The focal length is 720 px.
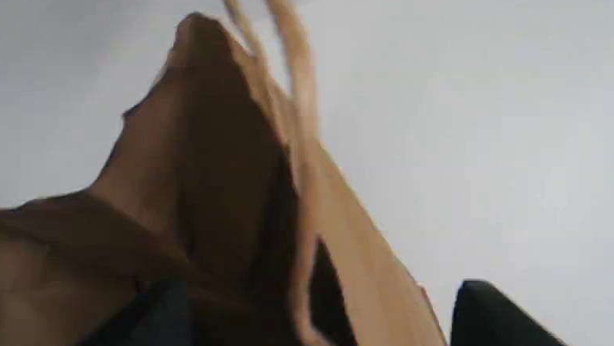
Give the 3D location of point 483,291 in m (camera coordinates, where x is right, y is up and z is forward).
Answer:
(0.027, -0.018, 0.111)

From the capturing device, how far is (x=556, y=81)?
0.492 metres

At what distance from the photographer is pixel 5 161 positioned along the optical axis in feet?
2.134

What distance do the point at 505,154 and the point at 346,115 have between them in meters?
0.124

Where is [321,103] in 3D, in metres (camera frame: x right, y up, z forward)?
(0.011, 0.054, 0.555)

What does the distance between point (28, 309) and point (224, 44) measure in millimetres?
144

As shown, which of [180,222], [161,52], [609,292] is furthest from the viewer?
[161,52]

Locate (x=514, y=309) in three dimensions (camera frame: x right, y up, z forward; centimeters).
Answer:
(3.0, -2.0, 10.5)

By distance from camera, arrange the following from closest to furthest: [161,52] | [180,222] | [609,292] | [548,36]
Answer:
[180,222]
[609,292]
[548,36]
[161,52]

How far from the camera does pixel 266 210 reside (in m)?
0.282

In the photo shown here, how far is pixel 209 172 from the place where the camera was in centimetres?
26.0

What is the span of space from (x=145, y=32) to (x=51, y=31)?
119 mm

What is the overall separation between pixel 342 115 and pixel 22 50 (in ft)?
1.217

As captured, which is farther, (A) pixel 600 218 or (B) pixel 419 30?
(B) pixel 419 30

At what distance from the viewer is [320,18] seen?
1.978 feet

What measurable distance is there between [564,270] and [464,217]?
70 mm

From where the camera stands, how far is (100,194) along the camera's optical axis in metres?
0.231

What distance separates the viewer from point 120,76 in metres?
0.654

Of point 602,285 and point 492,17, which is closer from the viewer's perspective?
point 602,285

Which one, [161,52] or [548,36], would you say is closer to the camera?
[548,36]

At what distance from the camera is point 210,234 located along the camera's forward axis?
0.928ft

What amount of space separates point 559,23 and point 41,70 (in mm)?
474

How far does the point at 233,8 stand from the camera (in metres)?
0.649
